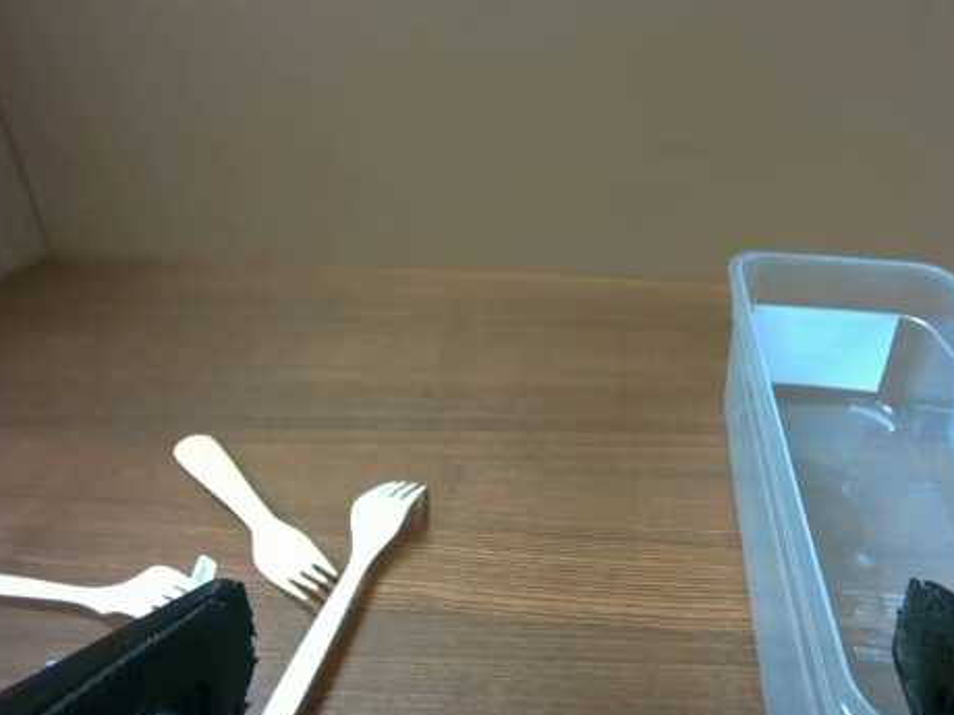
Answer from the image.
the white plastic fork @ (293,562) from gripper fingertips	0.26 metres
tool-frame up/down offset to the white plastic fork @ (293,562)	0.14 metres down
